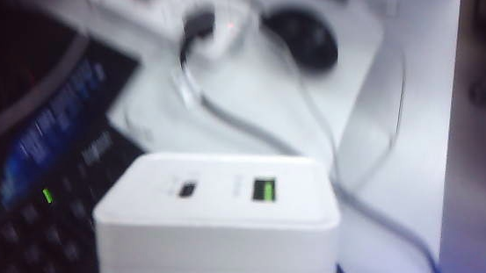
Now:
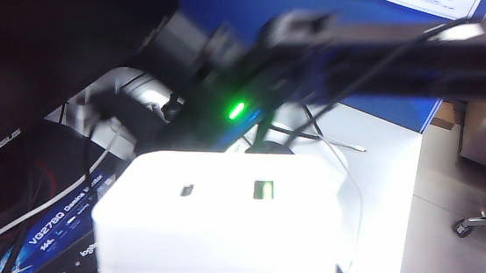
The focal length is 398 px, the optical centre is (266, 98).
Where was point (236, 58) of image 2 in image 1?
out of view
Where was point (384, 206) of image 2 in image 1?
[426, 74]
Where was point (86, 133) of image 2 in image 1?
[63, 18]
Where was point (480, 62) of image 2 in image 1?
moved
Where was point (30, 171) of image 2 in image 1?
[2, 67]
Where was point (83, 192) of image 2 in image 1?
[72, 87]
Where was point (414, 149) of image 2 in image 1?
[454, 7]
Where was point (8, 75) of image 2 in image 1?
out of view
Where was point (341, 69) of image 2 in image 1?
moved
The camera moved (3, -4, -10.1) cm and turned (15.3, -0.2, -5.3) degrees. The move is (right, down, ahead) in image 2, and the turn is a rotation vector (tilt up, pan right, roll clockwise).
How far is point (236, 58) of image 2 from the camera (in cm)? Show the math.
Match in image 1: out of view, so can't triangulate
Depth by eye ≈ 30.5 cm
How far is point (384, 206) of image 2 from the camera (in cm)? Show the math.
Match in image 1: (426, 74)
Lens distortion: small
Corrected for the turn = (426, 74) rotated by (-15.3, 0.2, 5.3) degrees = (428, 197)
Shift in x = 428 - 384 = 44 px
Pixels from centre = 428 - 266 = 162 px
Depth = (focal length * move right - pixels from centre * move ahead) / shift = (398 * 3 - 162 * (-10.1)) / 44 = (1194 - (-1636.2)) / 44 = 2830.2 / 44 = 64.3 cm
